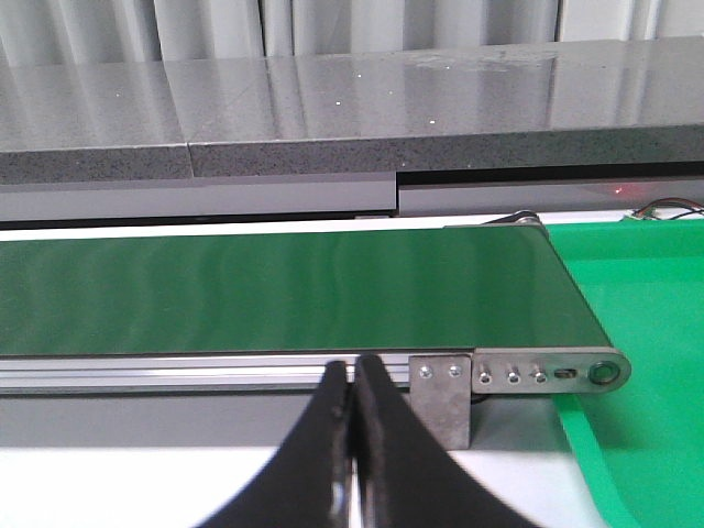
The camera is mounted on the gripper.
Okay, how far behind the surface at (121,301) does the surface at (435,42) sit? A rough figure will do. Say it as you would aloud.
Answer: eight hundred six millimetres
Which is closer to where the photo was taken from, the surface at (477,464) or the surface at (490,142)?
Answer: the surface at (477,464)
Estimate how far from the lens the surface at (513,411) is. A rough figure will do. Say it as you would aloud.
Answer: three hundred forty-seven millimetres
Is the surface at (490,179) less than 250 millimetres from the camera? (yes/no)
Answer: no
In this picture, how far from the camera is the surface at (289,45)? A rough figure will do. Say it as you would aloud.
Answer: one thousand one hundred fifty-three millimetres
